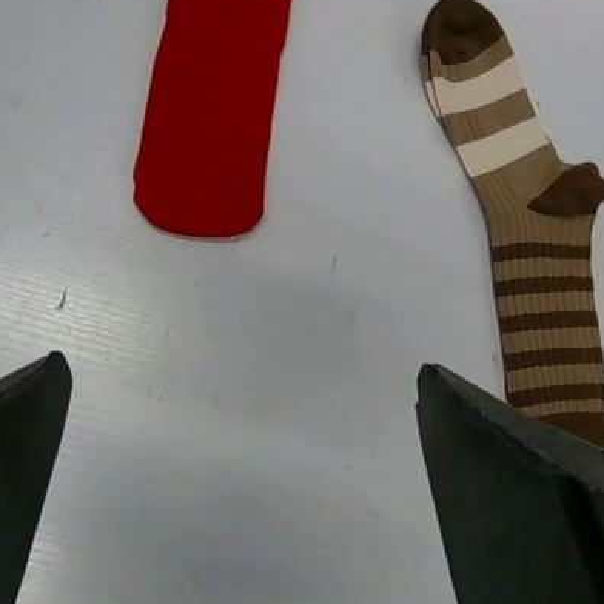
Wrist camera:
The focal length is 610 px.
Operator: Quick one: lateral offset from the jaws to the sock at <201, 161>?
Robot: 3.7 centimeters left, roughly.
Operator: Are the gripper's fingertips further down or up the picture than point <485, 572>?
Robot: The gripper's fingertips are further up in the picture.
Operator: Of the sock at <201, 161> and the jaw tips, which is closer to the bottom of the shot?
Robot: The jaw tips are closer to the bottom edge than the sock at <201, 161>.
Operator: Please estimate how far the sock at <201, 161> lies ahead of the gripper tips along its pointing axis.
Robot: 22.0 centimeters.
